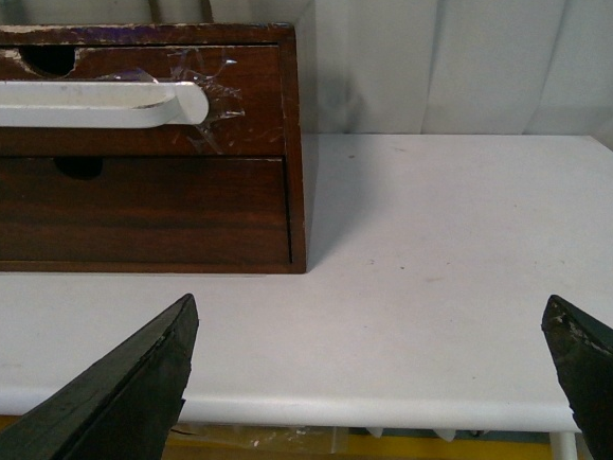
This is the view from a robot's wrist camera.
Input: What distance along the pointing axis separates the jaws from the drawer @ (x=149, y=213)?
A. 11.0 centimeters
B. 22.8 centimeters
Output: B
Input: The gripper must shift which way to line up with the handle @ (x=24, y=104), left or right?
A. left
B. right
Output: A
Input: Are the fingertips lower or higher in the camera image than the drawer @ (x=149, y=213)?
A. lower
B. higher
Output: A
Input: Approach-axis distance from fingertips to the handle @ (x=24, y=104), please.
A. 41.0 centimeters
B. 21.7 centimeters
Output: B
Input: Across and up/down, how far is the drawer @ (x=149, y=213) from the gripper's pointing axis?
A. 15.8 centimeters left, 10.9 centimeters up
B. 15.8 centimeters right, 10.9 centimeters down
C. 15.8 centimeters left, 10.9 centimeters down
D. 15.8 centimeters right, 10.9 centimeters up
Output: C
